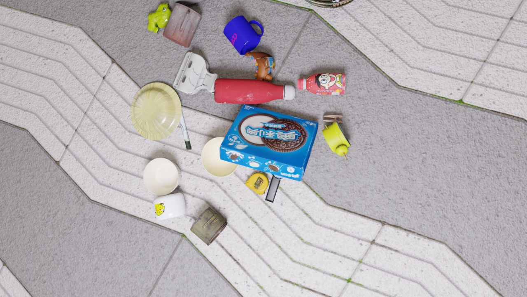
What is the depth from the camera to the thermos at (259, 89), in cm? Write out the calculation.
Edges: (214, 90), (295, 92)
Physical span across the view: about 24.1 cm
Apparent span = sqrt((295 - 214)^2 + (92 - 90)^2) = 81 px
Focal length: about 380 px
Depth = focal length * physical span / apparent span = 380 * 24.1 / 81 = 113.1 cm
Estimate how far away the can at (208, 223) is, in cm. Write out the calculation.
Edges: (219, 213), (198, 237)
Physical span across the view: about 9.6 cm
Apparent span = sqrt((219 - 198)^2 + (237 - 213)^2) = 32 px
Depth = focal length * physical span / apparent span = 380 * 9.6 / 32 = 114.0 cm
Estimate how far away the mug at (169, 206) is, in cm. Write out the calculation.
Edges: (154, 209), (185, 203)
Physical span across the view: about 9.8 cm
Apparent span = sqrt((185 - 154)^2 + (209 - 203)^2) = 32 px
Depth = focal length * physical span / apparent span = 380 * 9.8 / 32 = 116.4 cm
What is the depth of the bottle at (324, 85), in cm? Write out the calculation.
Edges: (296, 83), (345, 83)
Physical span across the view: about 14.2 cm
Apparent span = 345 - 296 = 49 px
Depth = focal length * physical span / apparent span = 380 * 14.2 / 49 = 110.1 cm
